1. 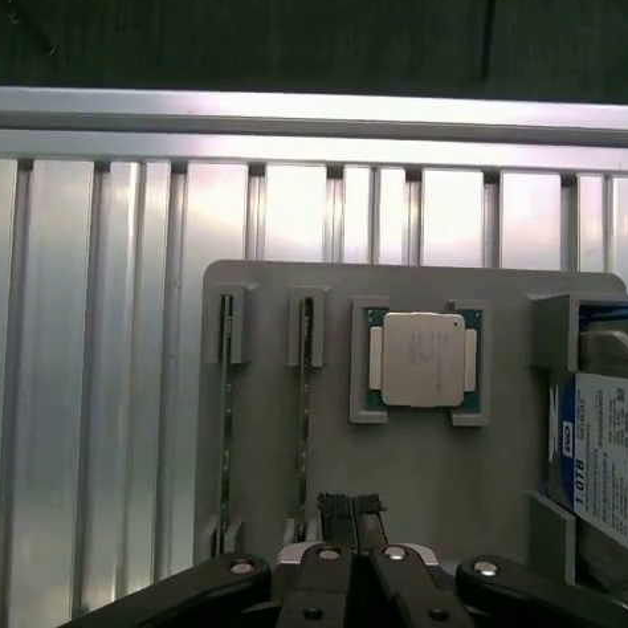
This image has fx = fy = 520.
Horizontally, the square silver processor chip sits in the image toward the right.
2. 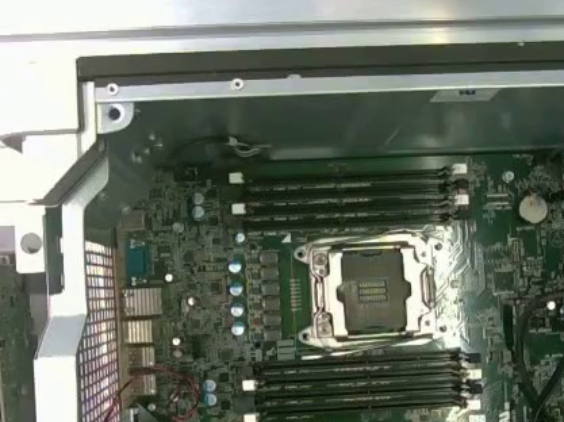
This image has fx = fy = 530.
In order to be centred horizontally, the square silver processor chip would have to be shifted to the left.
